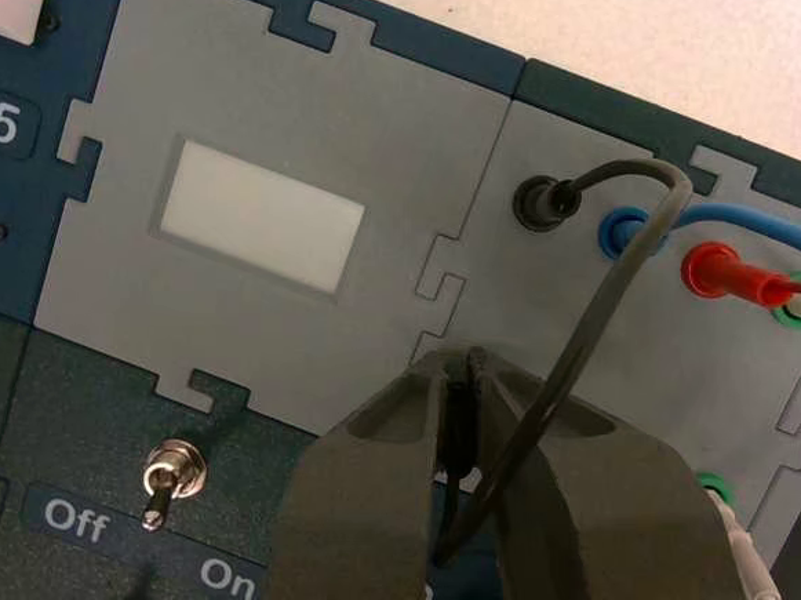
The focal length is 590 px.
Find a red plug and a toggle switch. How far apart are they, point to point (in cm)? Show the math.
Red plug: at (717, 271), depth ~ 13.7 cm
Toggle switch: at (173, 477), depth ~ 14.8 cm
Difference across the image ~ 14.2 cm
Depth difference = 14.8 - 13.7 = 1.1 cm
Total distance = sqrt(difference across the image**2 + depth difference**2) = sqrt(14.2**2 + 1.1**2) = 14.2 cm
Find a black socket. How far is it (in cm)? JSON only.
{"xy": [542, 202], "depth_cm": 14.0}
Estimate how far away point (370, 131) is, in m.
0.143
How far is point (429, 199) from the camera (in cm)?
14.5
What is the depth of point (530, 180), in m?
0.142
